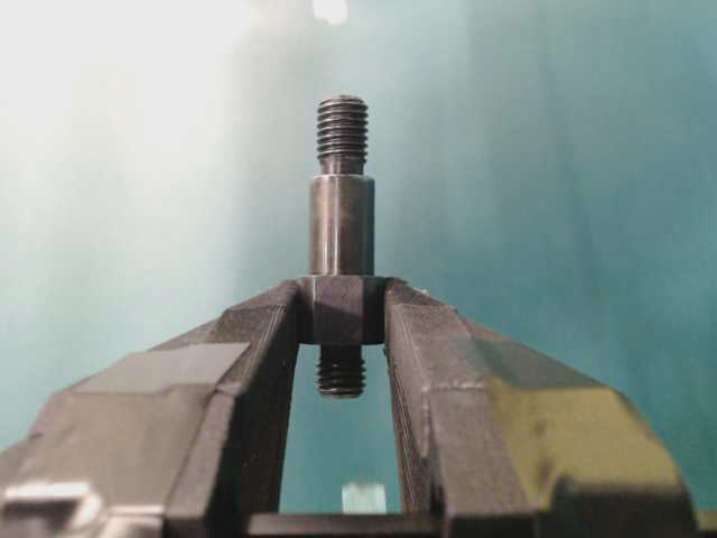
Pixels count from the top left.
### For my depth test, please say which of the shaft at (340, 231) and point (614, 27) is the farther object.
point (614, 27)

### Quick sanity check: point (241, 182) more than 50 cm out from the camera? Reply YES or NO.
NO

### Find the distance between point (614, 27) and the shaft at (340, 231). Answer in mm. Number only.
172

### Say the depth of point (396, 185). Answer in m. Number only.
0.244

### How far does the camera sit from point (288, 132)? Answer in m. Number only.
0.252

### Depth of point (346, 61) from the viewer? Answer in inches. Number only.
10.4

